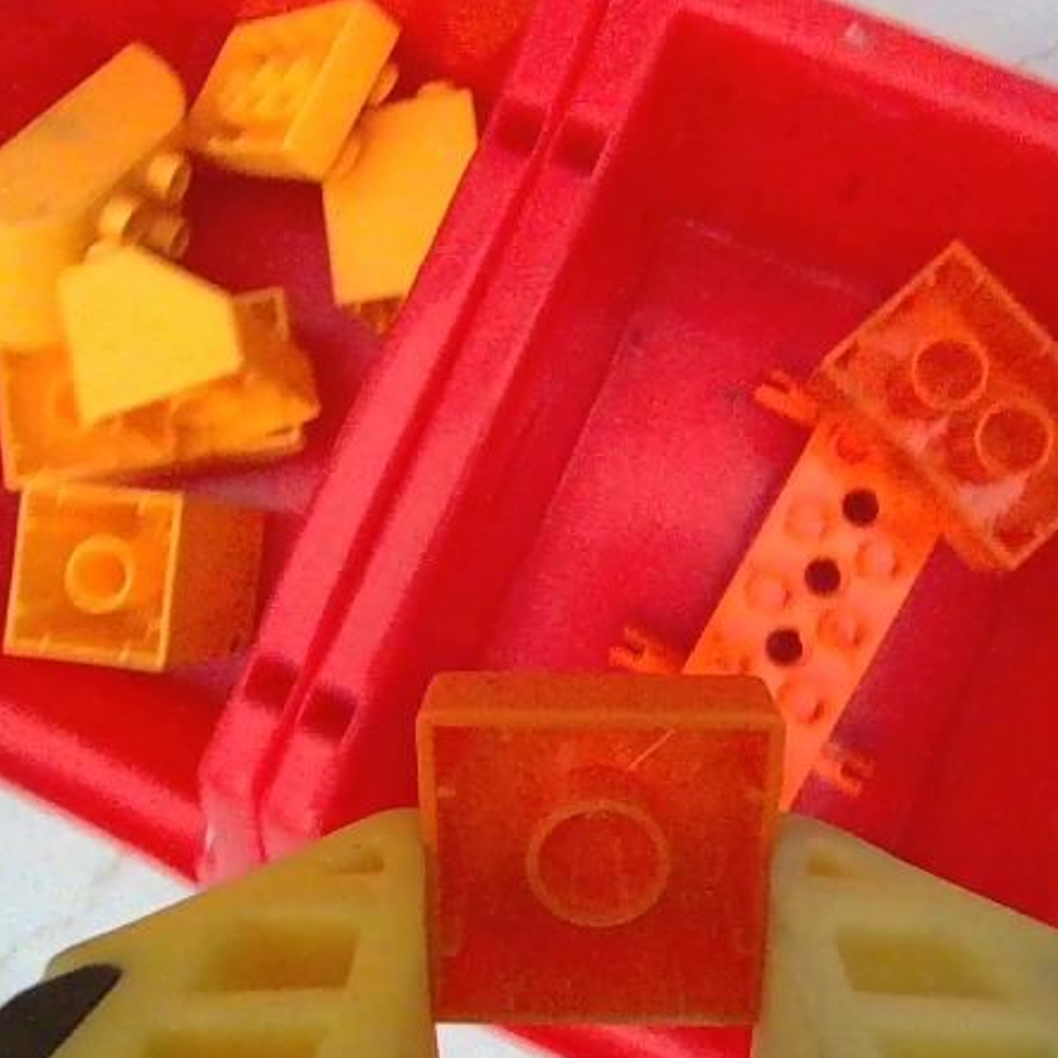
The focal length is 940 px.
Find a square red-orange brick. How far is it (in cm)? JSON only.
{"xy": [600, 846], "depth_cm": 8.2}
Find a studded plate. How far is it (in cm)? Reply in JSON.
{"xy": [817, 593], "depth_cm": 18.7}
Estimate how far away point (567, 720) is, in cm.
8.0
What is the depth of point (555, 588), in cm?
20.5
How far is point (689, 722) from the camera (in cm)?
8.0
